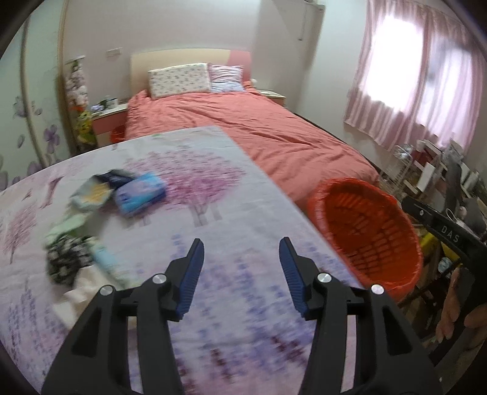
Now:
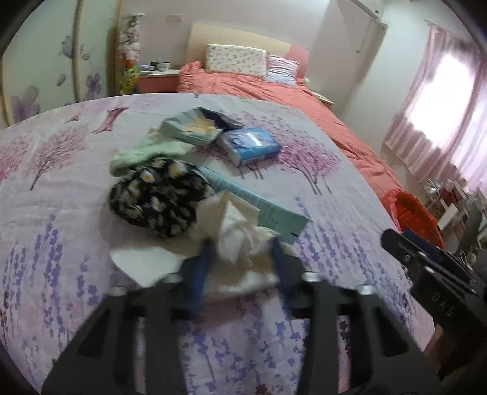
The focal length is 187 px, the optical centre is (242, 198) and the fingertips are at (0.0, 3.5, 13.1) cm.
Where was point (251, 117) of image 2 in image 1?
[156, 157]
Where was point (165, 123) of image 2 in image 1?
[71, 199]
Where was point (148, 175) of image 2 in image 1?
[51, 255]
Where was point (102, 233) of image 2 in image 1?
[52, 288]
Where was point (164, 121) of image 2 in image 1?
[71, 198]
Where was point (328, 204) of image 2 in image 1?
[211, 234]
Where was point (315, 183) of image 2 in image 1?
[201, 214]
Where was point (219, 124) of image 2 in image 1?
[110, 185]
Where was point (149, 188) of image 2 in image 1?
[56, 262]
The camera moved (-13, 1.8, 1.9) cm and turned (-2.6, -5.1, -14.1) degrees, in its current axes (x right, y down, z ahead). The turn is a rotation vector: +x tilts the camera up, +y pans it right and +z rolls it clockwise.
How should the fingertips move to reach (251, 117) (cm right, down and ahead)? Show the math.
In image 1: (156, 157)
Lens distortion: too large to triangulate
Estimated depth ≈ 32.4 cm
Right of the camera ≈ 1.7 cm
Down from the camera ≈ -15.0 cm
From the fingertips = (right, down, depth) - fingertips = (1.7, -15.0, 32.4) - (0.0, 3.5, 13.1) = (1.7, -18.5, 19.3) cm
Between the fingers? no
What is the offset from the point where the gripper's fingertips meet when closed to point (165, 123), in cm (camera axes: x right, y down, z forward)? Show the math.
In image 1: (71, 199)
Lens distortion: too large to triangulate
Estimated depth ≈ 16.9 cm
Right of the camera ≈ -7.9 cm
Down from the camera ≈ -7.6 cm
From the fingertips = (right, down, depth) - fingertips = (-7.9, -7.6, 16.9) - (0.0, 3.5, 13.1) = (-7.9, -11.1, 3.8) cm
Between the fingers? no
